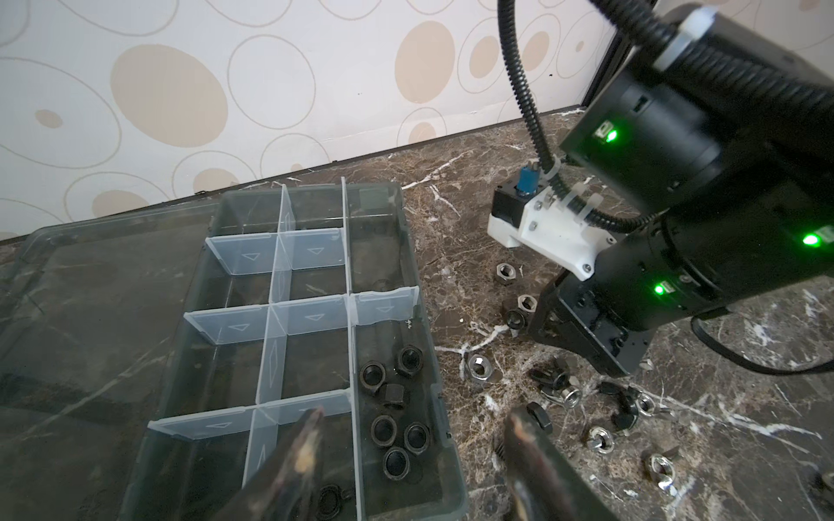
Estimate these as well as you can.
If I want a cropped picture showing the silver nut at 658,465 without the black nut at 395,393, should I cut from the left or right side? left
To keep a tool well away from the silver nut at 658,465, on which side of the black nut at 395,393 should it wait, right or left in the image? left
